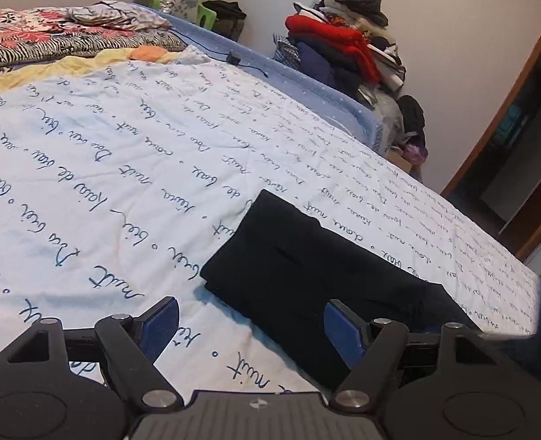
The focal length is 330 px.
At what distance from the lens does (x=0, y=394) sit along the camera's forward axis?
4.5 cm

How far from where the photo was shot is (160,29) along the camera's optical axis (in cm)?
105.7

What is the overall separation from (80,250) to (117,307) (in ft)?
0.20

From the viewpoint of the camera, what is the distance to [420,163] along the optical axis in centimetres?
230.0

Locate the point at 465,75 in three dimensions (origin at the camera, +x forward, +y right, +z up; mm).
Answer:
(2117, 1573, 1162)

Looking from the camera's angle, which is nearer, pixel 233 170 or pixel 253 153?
pixel 233 170

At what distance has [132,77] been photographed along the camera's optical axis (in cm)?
55.2

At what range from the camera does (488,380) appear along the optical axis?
0.190 ft

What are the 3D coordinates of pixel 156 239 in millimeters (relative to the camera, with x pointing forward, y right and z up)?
(284, -103, -17)

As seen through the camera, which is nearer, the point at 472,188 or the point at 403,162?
the point at 403,162

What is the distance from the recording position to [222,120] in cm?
54.5

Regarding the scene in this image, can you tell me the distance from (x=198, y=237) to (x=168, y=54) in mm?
672

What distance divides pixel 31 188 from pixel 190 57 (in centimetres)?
65.7

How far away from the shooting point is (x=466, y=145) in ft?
7.71

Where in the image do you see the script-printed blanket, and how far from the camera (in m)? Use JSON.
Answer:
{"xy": [84, 177], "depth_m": 0.300}

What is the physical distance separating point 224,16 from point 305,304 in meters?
2.84

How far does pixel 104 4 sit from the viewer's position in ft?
3.08
